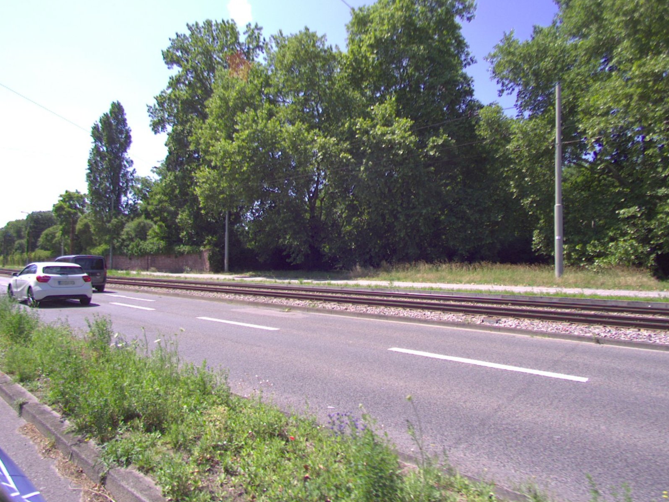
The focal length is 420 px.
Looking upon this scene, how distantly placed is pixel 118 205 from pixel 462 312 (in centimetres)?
5789

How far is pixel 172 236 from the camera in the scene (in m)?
44.5

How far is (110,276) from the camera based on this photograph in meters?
20.4

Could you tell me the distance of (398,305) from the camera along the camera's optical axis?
1317 centimetres

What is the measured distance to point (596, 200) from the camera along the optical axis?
2669cm

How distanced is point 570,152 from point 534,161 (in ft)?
6.97

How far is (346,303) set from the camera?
1436cm

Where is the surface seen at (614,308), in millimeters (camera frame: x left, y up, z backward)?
(-8011, -1618, -12126)

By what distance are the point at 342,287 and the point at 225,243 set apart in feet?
76.7

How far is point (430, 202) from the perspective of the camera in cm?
3071

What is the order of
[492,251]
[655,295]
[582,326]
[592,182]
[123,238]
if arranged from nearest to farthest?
[582,326], [655,295], [492,251], [592,182], [123,238]

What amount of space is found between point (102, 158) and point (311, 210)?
3825 cm

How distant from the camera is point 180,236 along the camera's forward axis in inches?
1727

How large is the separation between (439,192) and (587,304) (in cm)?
1902

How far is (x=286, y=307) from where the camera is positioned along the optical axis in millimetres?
13939

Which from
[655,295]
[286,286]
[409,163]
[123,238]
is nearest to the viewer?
[655,295]

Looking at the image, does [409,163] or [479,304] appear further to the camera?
[409,163]

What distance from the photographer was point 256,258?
4254 cm

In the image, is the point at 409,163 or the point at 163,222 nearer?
the point at 409,163

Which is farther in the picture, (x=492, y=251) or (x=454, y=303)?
(x=492, y=251)

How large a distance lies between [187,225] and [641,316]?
38.5 meters

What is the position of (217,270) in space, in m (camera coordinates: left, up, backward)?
(11.08, -1.80, -39.42)

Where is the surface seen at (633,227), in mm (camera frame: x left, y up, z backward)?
(-17443, 1333, -24762)
